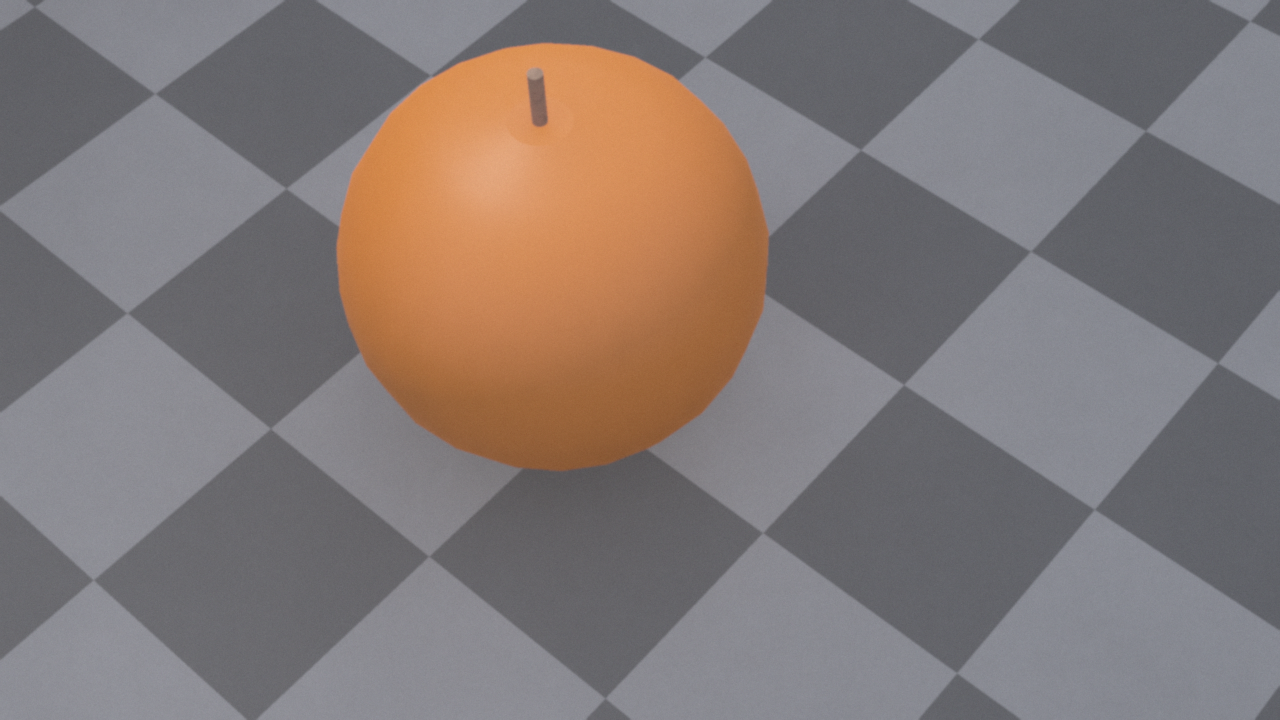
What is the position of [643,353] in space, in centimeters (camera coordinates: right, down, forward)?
(0.1, -0.1, 27.3)

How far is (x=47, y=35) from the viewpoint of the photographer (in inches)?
15.05

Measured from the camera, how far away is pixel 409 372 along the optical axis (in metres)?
0.280

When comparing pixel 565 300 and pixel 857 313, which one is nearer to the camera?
pixel 565 300

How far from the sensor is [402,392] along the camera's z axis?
286 millimetres

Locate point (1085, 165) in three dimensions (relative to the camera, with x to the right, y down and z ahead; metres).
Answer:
(0.087, -0.038, 0.353)

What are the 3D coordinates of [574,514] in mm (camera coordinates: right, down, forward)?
(-11, 27, 310)

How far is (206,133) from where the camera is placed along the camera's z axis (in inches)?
14.35

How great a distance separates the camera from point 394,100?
0.368 m

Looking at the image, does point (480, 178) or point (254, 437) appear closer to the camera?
point (480, 178)

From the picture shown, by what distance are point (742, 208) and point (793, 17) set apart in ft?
0.353

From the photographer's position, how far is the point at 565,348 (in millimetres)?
269

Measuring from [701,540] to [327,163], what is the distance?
4.47 inches

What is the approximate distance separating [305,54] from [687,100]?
0.393 feet

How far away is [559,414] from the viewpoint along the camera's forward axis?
0.276 meters

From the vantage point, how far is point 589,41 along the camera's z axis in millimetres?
377

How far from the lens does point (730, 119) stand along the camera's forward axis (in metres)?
0.363

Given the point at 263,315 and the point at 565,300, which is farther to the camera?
the point at 263,315

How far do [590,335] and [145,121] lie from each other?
14.3cm

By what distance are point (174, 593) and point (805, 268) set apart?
0.129 meters

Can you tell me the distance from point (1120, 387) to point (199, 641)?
166 mm
